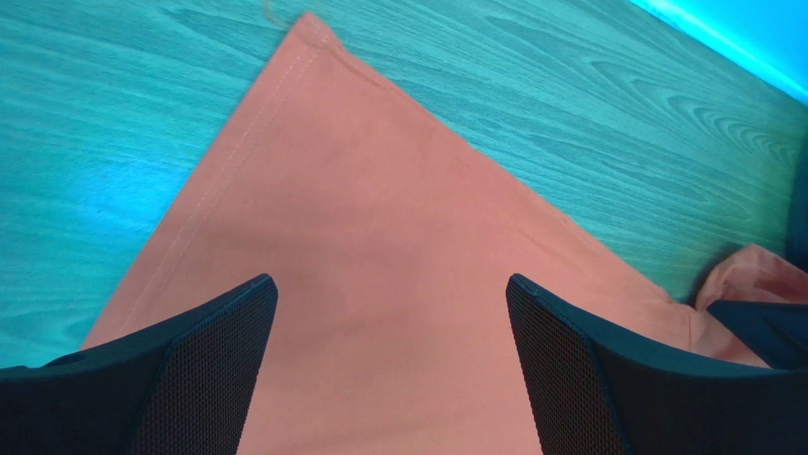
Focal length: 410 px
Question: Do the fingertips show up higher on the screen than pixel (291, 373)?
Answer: Yes.

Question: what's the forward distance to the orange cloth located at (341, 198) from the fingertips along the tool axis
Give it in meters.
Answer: The orange cloth located at (341, 198) is 0.095 meters ahead.

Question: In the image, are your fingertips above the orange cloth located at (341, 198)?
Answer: No.

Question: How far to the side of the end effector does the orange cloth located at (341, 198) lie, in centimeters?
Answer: Just about 3.4 centimeters left.

